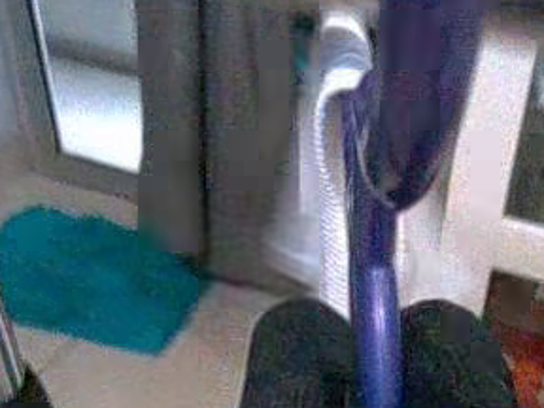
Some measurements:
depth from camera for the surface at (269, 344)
approximately 3.2 in
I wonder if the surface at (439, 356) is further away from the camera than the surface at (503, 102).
no
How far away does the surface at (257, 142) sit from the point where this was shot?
approximately 42.8 in
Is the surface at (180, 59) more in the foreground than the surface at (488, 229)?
no
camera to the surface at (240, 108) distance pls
approximately 41.5 in
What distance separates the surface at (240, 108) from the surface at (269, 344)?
approximately 38.8 in
